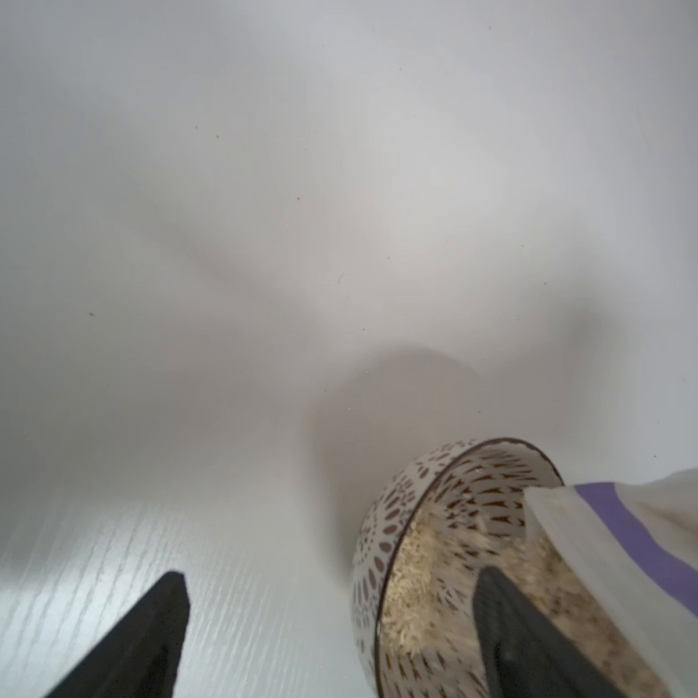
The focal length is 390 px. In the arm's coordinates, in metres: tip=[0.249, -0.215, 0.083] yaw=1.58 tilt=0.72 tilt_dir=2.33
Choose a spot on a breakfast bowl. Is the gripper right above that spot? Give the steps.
Breakfast bowl: at (395, 526)
Where the gripper would land: (241, 493)
Error right in the image: about 0.034 m
Error up in the image: about -0.002 m
Image right, in the arm's axes = (cos(yaw), sin(yaw)) = (cos(1.58), sin(1.58)) = (-0.009, 1.000)
Image up, in the arm's axes = (-sin(yaw), cos(yaw)) = (-1.000, -0.009)
Move = error right * image right + error up * image up = 0.034 * (-0.009, 1.000) + (-0.002) * (-1.000, -0.009) = (0.002, 0.034) m
New position = tip + move = (0.249, -0.215) + (0.002, 0.034) = (0.251, -0.181) m
Length of the move = sqrt(0.002^2 + 0.034^2) = 0.034 m
Lined up (within 0.02 m)? 0.034 >= 0.02, so no
